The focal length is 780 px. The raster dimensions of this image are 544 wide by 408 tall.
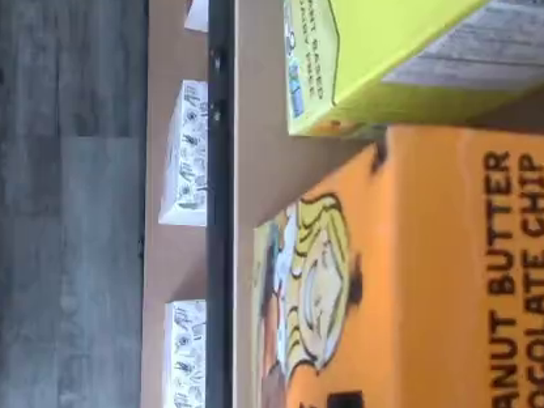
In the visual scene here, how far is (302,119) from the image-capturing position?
254 millimetres

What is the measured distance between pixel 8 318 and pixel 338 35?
31.68 inches

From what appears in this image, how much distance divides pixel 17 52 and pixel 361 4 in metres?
0.861

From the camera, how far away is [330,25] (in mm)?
225

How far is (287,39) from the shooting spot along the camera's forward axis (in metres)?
0.263

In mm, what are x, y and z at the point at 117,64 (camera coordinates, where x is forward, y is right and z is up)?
(1008, -198, 178)

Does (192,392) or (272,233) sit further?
(192,392)

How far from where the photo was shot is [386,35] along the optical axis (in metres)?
0.190

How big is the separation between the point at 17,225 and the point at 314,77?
782mm

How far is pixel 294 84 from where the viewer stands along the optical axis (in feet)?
0.847

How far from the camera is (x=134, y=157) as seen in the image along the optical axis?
0.996m

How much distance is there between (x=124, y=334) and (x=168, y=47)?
1.148 feet

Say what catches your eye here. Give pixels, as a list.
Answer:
- orange box [467,327]

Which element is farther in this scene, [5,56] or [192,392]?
[5,56]

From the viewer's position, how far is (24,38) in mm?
986

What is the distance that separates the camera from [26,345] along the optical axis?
0.931 m

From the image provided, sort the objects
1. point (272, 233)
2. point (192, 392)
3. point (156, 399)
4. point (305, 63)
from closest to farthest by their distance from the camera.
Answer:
point (272, 233), point (305, 63), point (192, 392), point (156, 399)

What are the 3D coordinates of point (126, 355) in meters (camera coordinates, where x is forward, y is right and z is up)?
(0.955, -0.176, -0.182)
